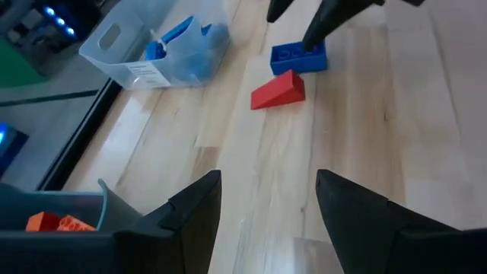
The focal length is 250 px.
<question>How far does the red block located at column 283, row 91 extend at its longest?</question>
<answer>6.3 centimeters</answer>
